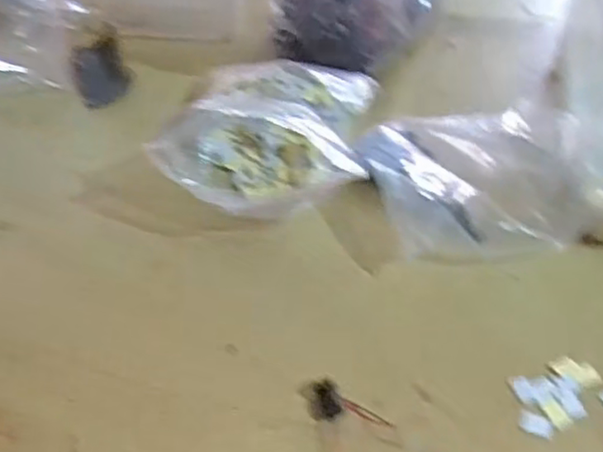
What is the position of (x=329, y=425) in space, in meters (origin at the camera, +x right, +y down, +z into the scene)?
(0.015, 0.109, 0.359)

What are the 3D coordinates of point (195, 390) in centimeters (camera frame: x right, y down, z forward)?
(-6.1, 9.4, 37.7)

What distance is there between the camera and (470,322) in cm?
40.9

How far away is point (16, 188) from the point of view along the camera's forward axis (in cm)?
48.8

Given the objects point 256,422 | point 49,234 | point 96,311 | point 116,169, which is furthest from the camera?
point 116,169

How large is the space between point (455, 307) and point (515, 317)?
0.036m

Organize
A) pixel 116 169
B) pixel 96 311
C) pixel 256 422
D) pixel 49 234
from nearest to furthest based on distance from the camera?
pixel 256 422 → pixel 96 311 → pixel 49 234 → pixel 116 169

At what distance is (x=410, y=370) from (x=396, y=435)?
0.143ft

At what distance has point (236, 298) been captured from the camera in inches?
16.57

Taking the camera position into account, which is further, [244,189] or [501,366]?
[244,189]

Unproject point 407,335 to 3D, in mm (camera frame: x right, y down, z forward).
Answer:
(65, 67, 404)

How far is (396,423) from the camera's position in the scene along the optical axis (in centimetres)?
36.2

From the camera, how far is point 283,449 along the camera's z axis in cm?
35.2

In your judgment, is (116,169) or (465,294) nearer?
(465,294)

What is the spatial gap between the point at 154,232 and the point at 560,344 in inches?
10.79

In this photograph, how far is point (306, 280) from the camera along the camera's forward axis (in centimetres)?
43.4

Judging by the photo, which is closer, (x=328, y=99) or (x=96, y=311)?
(x=96, y=311)

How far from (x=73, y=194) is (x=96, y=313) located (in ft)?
0.377

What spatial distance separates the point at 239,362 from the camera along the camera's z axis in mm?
390

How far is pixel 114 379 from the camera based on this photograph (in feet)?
1.257

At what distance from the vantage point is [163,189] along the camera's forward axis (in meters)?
0.489

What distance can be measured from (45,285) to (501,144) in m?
0.328

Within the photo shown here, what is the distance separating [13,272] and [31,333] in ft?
0.178
